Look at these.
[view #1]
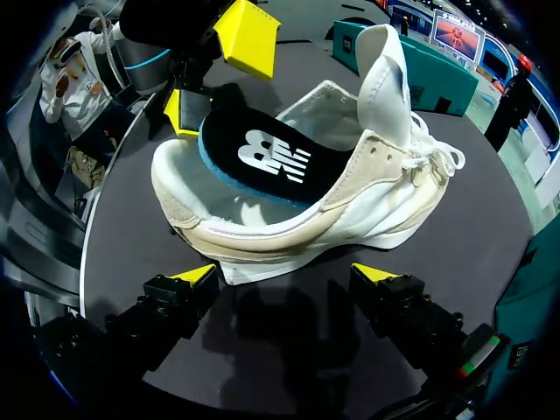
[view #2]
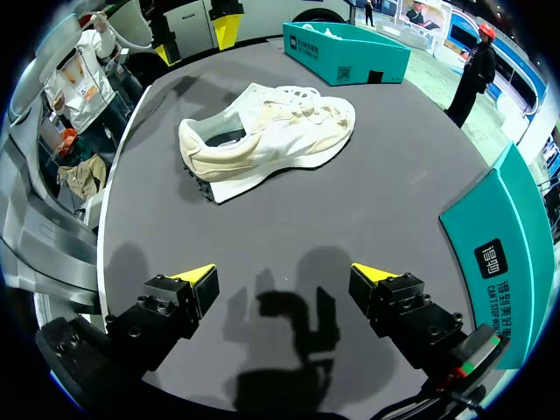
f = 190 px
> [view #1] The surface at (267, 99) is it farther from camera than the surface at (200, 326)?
Yep
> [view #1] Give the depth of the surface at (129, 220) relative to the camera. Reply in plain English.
The camera is separated from the surface at (129, 220) by 196 mm.
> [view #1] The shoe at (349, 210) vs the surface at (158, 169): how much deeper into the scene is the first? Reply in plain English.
The range offset of the shoe at (349, 210) beyond the surface at (158, 169) is 22 mm.
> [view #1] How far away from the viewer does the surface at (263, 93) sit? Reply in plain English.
Along the camera's viewing axis, the surface at (263, 93) is 327 mm out.
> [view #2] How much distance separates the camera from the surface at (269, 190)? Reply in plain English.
The camera is separated from the surface at (269, 190) by 271 mm.
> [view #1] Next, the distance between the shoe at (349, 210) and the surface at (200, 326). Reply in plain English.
The Euclidean distance from the shoe at (349, 210) to the surface at (200, 326) measures 165 mm.
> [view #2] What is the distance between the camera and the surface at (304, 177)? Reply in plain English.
The surface at (304, 177) appears at a camera distance of 278 mm.
